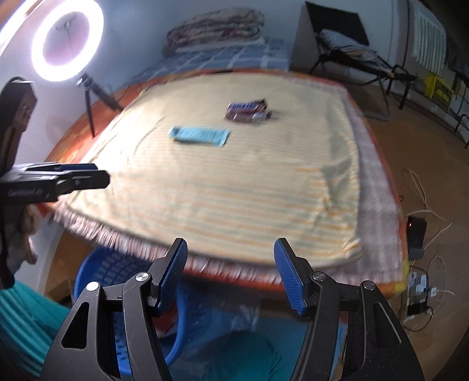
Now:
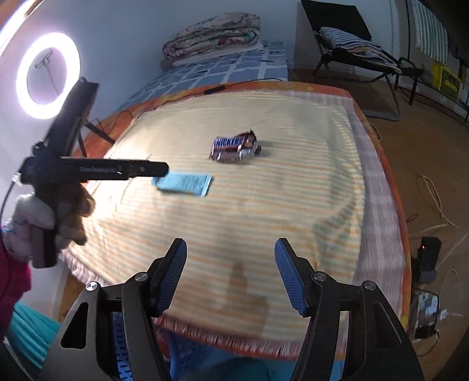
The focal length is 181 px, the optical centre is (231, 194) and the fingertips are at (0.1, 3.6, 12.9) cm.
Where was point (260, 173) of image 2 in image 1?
[271, 130]
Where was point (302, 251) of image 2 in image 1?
[311, 188]
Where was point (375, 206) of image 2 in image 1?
[368, 165]
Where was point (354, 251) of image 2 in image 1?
[355, 192]
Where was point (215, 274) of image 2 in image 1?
[230, 218]
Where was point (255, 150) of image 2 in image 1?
[266, 114]
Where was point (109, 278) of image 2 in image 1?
[117, 224]
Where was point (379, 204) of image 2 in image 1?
[371, 165]
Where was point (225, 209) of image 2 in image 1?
[241, 155]
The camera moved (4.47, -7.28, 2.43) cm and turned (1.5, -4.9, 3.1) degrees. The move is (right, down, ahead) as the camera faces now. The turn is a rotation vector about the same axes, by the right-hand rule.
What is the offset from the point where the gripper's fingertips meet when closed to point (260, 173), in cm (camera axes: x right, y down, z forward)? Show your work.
Match in image 1: (271, 130)
Lens distortion: too large to triangulate
Estimated depth ≈ 25.9 cm
Right of the camera ≈ 4.3 cm
Down from the camera ≈ -3.1 cm
Offset = (right, down, depth) - fingertips = (4.3, -3.1, 25.9) - (0.1, 3.6, 12.9) = (4.2, -6.7, 13.0) cm
Between the fingers? no
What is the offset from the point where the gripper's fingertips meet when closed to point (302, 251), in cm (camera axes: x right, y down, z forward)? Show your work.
Match in image 1: (311, 188)
Lens distortion: too large to triangulate
Estimated depth ≈ 18.3 cm
Right of the camera ≈ 7.9 cm
Down from the camera ≈ 6.3 cm
Offset = (right, down, depth) - fingertips = (7.9, 6.3, 18.3) - (0.1, 3.6, 12.9) = (7.8, 2.7, 5.4) cm
Between the fingers? no
